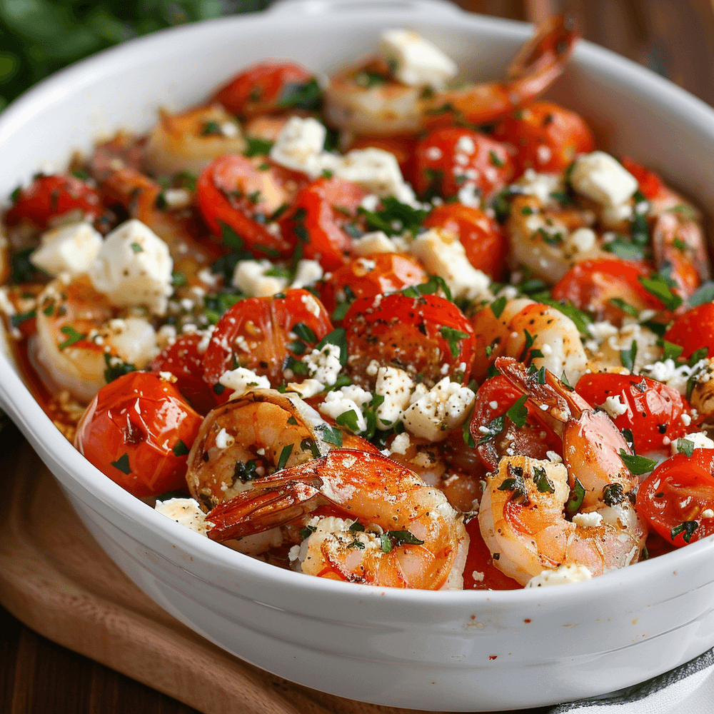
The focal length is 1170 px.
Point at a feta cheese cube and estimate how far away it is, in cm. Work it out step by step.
Pixel: (133, 268)
Opposite edges: (115, 228), (156, 314)
Apparent size = √((156 − 115)² + (314 − 228)²) = 95 px
Physical size ≈ 2.6 cm
Depth = focal length × physical size ÷ apparent size = 1170 × 2.6 ÷ 95 = 32.0 cm
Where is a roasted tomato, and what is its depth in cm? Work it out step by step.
Pixel: (410, 335)
Opposite edges: (344, 324), (474, 348)
Apparent size = √((474 − 344)² + (348 − 324)²) = 132 px
Physical size ≈ 3.4 cm
Depth = focal length × physical size ÷ apparent size = 1170 × 3.4 ÷ 132 = 30.1 cm
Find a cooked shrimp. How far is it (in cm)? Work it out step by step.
Pixel: (365, 522)
Opposite edges: (221, 505), (468, 543)
Apparent size = √((468 − 221)² + (543 − 505)²) = 250 px
Physical size ≈ 5.5 cm
Depth = focal length × physical size ÷ apparent size = 1170 × 5.5 ÷ 250 = 25.7 cm
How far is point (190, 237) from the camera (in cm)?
36.2
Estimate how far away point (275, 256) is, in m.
0.35
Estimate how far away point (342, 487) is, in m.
0.26
